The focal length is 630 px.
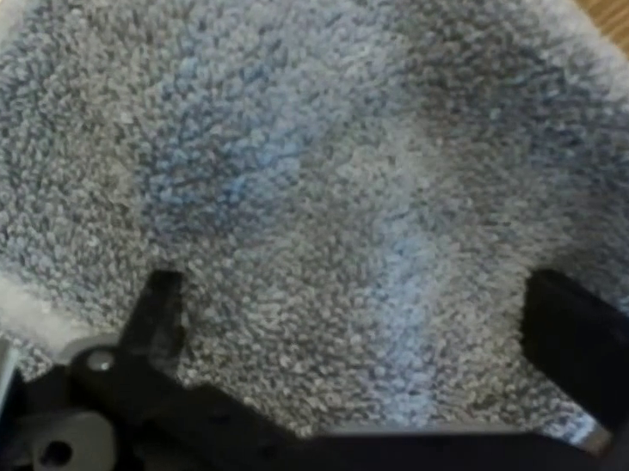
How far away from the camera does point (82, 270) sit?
0.16m

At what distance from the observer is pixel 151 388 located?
3.94 inches

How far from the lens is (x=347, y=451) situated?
9.0 cm

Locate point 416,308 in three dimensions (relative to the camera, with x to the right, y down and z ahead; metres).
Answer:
(0.026, 0.019, 0.166)

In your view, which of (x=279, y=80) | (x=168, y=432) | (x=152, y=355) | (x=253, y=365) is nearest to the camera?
(x=168, y=432)

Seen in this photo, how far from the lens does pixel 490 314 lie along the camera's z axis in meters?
0.17

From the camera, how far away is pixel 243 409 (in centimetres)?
9.1

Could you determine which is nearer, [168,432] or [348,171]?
[168,432]

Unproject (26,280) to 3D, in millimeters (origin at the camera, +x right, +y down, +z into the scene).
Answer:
(-74, 12, 155)

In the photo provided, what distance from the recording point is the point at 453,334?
0.17 m

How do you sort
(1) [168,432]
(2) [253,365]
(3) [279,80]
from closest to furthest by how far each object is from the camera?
1. (1) [168,432]
2. (3) [279,80]
3. (2) [253,365]

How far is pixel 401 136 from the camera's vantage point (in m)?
0.16

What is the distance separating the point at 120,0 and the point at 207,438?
4.01 inches

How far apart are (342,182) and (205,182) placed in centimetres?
3.4

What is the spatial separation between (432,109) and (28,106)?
0.316 feet

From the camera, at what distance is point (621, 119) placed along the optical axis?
15.3cm

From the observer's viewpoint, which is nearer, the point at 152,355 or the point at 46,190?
the point at 152,355

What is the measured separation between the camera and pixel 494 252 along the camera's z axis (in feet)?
0.54

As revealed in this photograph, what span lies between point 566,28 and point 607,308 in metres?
0.06

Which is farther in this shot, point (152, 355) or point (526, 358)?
point (526, 358)

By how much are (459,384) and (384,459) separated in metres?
0.09

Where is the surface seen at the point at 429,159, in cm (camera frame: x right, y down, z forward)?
(2.8, -1.9, 15.8)

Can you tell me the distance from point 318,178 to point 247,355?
0.165 ft
